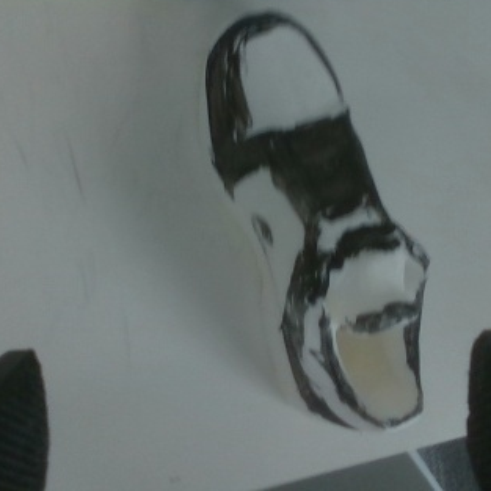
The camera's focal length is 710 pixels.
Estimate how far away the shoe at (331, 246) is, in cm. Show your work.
Real span ≈ 15.3 cm
Edges: (257, 15), (389, 427)
Apparent span = √((389 - 257)² + (427 - 15)²) = 433 px
Distance = focal length · real span / apparent span = 710 · 15.3 / 433 = 25.1 cm
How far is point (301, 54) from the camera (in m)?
0.256
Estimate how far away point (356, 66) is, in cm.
30.2
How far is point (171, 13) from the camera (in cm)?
27.9
